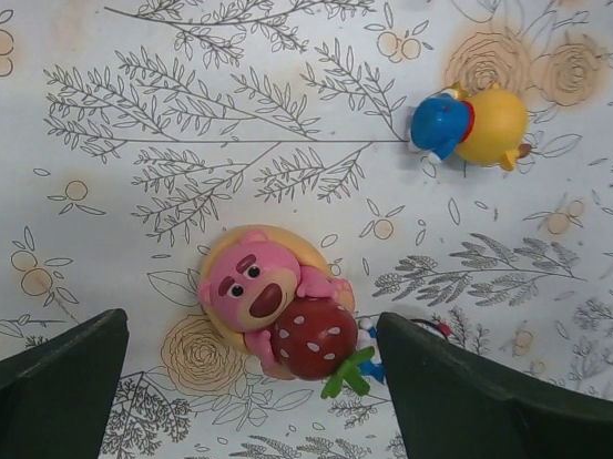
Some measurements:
(1) If the photo were cut vertically halfway between the strawberry near x=316, y=340 and the yellow hat near x=497, y=124, would the yellow hat near x=497, y=124 be on the left or right piece?
A. left B. right
Solution: B.
(2) Measuring the yellow hat near x=497, y=124's sideways offset from the gripper along the camera's left-to-right axis, is it positive or negative?
A. negative B. positive
Solution: B.
